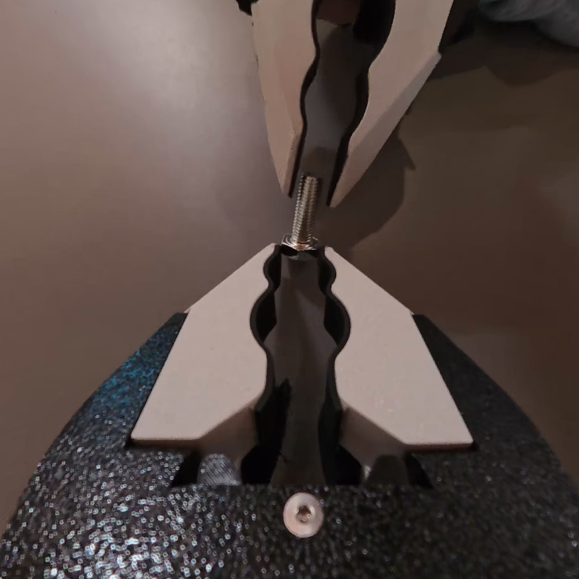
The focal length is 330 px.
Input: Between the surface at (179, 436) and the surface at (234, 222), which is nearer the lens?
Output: surface at (179, 436)
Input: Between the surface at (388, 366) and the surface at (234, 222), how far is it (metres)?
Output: 0.115
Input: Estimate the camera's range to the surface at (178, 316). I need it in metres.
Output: 0.096
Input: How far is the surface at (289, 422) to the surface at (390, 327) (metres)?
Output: 0.074
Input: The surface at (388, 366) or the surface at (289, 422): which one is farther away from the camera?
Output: surface at (289, 422)
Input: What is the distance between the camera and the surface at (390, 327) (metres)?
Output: 0.090
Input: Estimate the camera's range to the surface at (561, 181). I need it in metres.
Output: 0.168
